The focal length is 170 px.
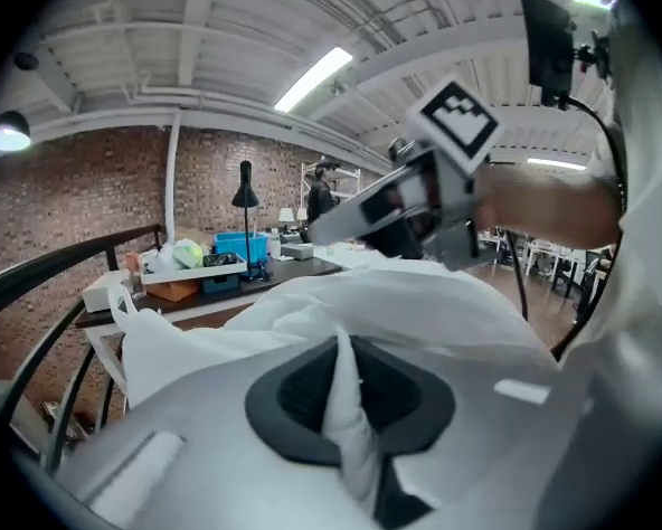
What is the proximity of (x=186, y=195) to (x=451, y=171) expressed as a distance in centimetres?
289.7

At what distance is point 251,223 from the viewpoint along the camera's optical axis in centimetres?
257.5

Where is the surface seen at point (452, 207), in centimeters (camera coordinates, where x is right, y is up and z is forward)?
(9.0, 4.2, 10.4)

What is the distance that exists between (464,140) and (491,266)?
5.538 meters

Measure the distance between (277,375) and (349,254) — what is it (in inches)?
46.61

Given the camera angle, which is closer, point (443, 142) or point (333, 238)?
point (443, 142)

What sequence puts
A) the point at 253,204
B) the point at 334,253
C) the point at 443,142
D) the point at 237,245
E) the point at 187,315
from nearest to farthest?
the point at 443,142 → the point at 187,315 → the point at 253,204 → the point at 237,245 → the point at 334,253

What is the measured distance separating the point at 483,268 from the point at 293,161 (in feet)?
16.582

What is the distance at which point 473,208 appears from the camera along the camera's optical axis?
107mm

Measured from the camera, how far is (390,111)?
86.49 inches

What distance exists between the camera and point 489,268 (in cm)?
337.4

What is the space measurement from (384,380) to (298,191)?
130.06 inches

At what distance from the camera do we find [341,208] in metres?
0.138

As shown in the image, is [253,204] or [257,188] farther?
[257,188]

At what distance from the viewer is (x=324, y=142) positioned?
9.861 feet

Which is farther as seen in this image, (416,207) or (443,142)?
(416,207)

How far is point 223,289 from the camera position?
1.952 feet

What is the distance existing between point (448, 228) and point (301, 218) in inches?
100.20

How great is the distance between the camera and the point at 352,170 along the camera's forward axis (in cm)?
367.7

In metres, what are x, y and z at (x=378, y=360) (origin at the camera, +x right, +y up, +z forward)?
(0.021, -0.043, 0.070)

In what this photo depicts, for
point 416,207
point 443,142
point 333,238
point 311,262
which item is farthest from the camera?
point 311,262

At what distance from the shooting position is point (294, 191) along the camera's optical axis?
9.637 ft

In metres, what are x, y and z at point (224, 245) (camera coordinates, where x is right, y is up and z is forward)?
(-0.583, 0.101, 0.842)
